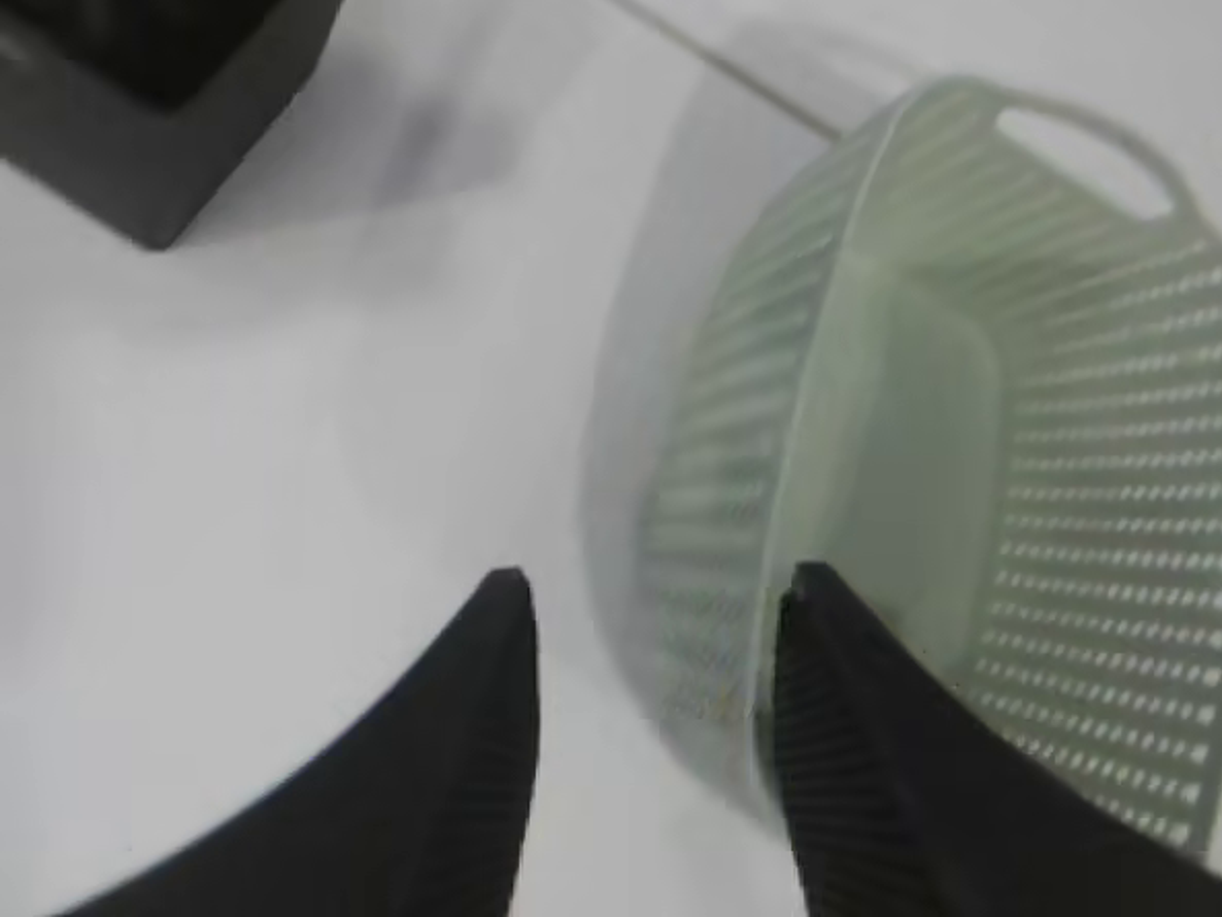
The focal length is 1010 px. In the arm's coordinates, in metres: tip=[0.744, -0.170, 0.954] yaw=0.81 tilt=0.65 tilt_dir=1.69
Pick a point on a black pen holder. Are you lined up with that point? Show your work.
Black pen holder: pixel (139, 159)
Spot straight below the gripper: (370, 512)
Gap right in the image ≈ -0.056 m
Gap up in the image ≈ 0.071 m
Image right, in the arm's axes = (cos(yaw), sin(yaw)) = (cos(0.81), sin(0.81)) = (0.689, 0.724)
Image up, in the arm's axes = (-sin(yaw), cos(yaw)) = (-0.724, 0.689)
Move = gap right × image right + gap up × image up = -0.056 × (0.689, 0.724) + 0.071 × (-0.724, 0.689) = (-0.090, 0.008) m
New position = tip + move = (0.744, -0.170) + (-0.090, 0.008) = (0.654, -0.162) m
Distance to move = √((-0.090)² + 0.008²) = 0.090 m
Lined up (within 0.02 m)? 0.090 ≥ 0.02, so no
